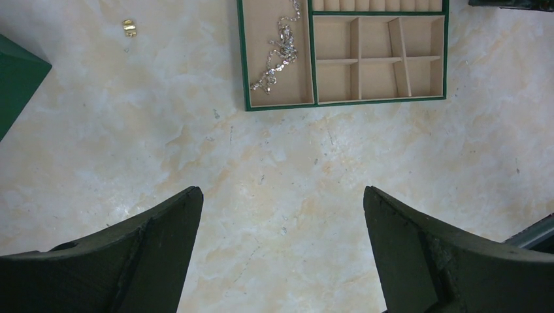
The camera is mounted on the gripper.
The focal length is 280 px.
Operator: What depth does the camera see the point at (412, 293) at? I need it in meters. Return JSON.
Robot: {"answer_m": 0.092}
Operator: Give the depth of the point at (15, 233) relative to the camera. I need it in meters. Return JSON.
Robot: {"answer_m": 0.263}
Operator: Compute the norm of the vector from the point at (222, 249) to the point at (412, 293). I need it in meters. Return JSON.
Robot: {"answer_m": 0.244}
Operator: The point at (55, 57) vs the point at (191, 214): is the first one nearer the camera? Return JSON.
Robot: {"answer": false}
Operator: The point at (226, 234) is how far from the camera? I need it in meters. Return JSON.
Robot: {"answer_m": 0.303}
